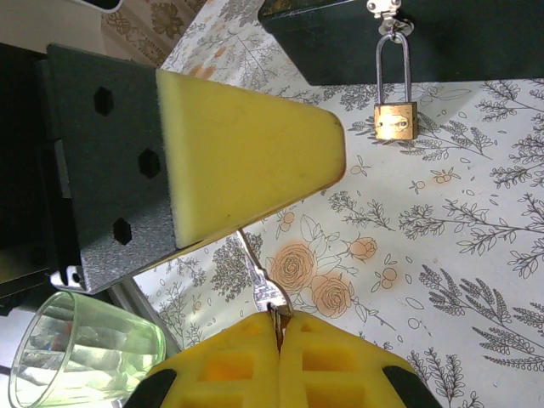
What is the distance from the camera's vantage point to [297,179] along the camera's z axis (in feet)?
0.231

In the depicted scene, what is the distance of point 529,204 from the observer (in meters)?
0.182

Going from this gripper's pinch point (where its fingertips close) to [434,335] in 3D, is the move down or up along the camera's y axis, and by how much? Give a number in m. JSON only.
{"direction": "down", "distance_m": 0.037}

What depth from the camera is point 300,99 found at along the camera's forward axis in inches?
13.28

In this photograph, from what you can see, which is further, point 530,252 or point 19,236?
point 530,252

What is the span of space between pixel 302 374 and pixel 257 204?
33 mm

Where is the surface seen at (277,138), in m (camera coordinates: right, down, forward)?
(0.001, -0.013, 0.068)

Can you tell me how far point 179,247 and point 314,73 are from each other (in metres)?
0.287

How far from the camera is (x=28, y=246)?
90 millimetres

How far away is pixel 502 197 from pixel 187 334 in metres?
0.258

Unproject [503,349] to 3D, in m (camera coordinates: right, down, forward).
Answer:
(0.113, 0.072, 0.161)

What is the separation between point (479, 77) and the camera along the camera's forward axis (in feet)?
0.749

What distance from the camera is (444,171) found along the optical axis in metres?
0.217

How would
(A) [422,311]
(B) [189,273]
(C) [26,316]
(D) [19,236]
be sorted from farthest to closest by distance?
(C) [26,316]
(B) [189,273]
(A) [422,311]
(D) [19,236]

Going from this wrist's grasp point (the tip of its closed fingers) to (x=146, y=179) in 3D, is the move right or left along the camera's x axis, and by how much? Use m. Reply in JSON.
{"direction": "left", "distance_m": 0.027}

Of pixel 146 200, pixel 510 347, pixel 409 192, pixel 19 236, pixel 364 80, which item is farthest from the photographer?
pixel 364 80

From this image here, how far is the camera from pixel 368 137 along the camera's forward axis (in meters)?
0.267

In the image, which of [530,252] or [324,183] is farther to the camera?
[530,252]

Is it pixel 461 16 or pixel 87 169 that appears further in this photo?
pixel 461 16

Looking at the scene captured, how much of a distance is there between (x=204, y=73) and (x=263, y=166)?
47.8cm

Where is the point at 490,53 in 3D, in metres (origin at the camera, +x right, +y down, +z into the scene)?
(0.137, -0.095, 0.207)

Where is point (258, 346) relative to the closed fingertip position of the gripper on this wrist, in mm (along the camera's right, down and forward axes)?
(-5, -5, -22)

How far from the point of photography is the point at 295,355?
0.223 ft

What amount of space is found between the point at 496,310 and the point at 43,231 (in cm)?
20.1

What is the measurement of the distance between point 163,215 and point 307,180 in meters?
0.030

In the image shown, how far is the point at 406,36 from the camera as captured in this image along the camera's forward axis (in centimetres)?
22.2

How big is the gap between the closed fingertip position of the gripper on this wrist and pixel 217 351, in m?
0.026
